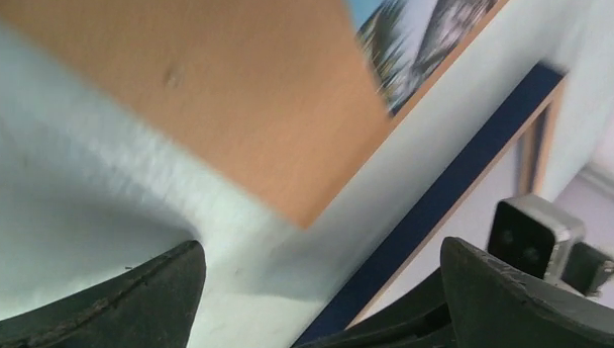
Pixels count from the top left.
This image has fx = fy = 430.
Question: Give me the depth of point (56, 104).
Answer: 9.4 centimetres.

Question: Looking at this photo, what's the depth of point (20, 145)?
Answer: 9.4 centimetres.

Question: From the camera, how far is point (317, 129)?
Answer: 15.8 centimetres.

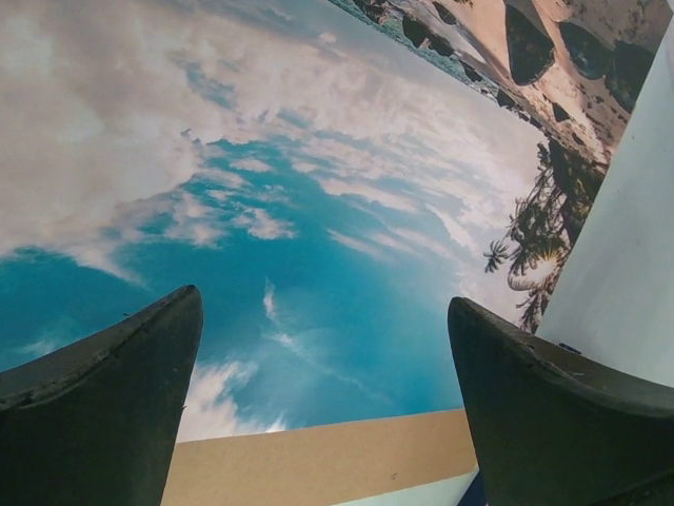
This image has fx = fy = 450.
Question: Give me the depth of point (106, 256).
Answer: 15.5 centimetres.

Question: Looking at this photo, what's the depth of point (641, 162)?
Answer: 36.3 centimetres.

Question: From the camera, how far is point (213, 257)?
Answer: 17.9 centimetres.

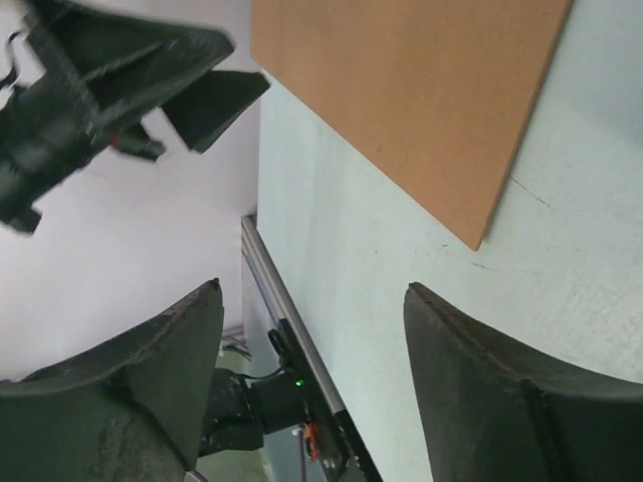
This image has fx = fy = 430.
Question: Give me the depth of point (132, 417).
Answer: 7.5 centimetres.

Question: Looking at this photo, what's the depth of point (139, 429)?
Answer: 7.8 centimetres.

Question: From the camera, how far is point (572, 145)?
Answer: 16.6 centimetres.

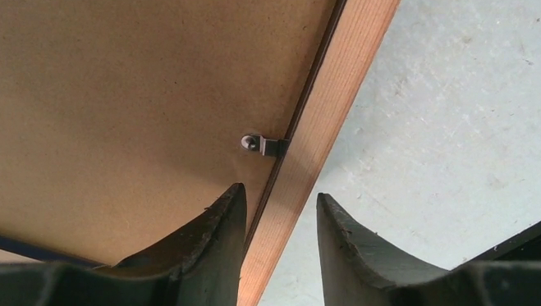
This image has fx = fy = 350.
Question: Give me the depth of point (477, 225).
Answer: 16.4 centimetres.

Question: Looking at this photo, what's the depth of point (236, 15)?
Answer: 12.2 centimetres.

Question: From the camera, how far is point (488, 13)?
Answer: 12.0 centimetres.

